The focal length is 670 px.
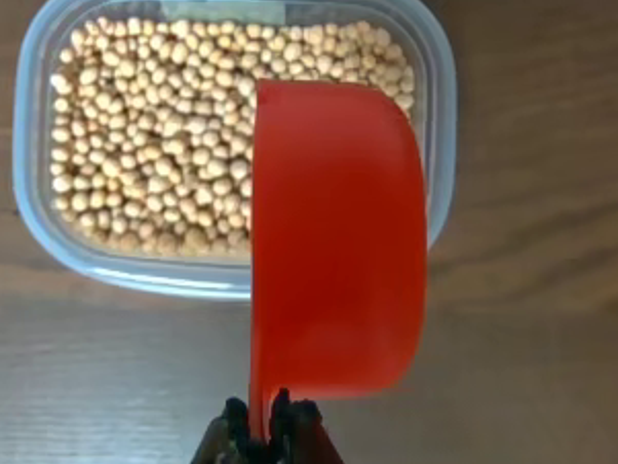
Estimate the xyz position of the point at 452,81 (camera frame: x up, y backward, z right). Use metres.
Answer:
(0.054, -0.243, 0.050)

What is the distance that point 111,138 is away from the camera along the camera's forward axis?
0.252 m

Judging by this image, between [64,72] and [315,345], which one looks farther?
[64,72]

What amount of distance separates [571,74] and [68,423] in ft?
0.941

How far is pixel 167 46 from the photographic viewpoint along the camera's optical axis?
254 millimetres

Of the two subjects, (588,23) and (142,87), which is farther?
(588,23)

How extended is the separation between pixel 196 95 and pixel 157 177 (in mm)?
36

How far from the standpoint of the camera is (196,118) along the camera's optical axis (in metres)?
0.255

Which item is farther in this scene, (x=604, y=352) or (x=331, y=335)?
(x=604, y=352)

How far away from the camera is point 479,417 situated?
1.045 ft

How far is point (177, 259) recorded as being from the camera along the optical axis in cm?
24.6

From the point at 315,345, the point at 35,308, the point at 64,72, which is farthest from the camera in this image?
the point at 35,308

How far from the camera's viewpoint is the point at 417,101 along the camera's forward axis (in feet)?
0.847

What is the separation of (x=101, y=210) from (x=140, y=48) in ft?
0.212

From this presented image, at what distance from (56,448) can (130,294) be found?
0.270 feet

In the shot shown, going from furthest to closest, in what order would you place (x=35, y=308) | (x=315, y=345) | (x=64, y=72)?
(x=35, y=308), (x=64, y=72), (x=315, y=345)

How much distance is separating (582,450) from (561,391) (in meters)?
0.029

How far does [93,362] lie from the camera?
30.8cm

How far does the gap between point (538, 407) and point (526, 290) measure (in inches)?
2.14

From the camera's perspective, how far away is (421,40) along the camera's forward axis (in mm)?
245

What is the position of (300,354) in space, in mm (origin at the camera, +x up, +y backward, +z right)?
(-17, -95, -1)

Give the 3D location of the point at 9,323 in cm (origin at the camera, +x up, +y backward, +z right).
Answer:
(-4.4, -30.6, -14.3)

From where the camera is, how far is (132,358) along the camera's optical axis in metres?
0.309
